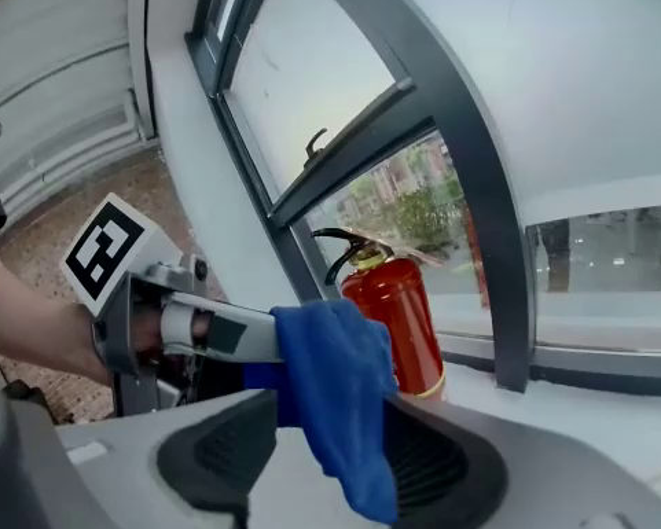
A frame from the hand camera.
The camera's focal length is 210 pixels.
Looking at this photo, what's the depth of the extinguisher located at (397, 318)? 27.9 cm
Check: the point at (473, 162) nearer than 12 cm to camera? No
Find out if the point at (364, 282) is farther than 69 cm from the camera No
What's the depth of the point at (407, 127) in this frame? 38.3 cm
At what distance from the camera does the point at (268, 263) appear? 103.4 cm
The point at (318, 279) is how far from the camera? 112.5 cm
